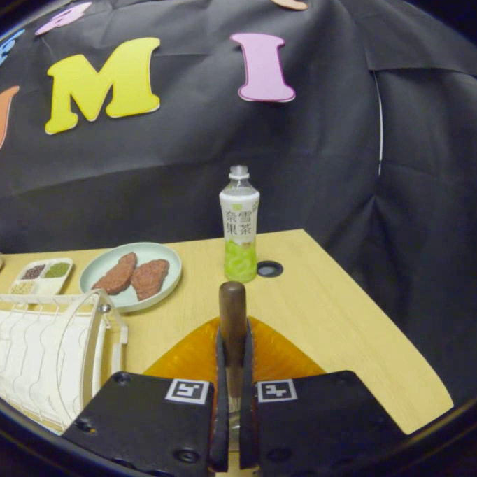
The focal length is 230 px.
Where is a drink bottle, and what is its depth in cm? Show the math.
Location: (238, 226)
Endpoints: (222, 223), (256, 225)
Apparent span = sqrt((256 - 222)**2 + (225 - 223)**2) = 34 px
Real span ~ 5.0 cm
Depth = focal length * real span / apparent span = 230 * 5.0 / 34 = 33.8 cm
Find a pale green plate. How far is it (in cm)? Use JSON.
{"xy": [101, 268], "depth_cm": 39.8}
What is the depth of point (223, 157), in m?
0.537
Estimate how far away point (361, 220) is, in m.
0.711
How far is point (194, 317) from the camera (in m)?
0.315
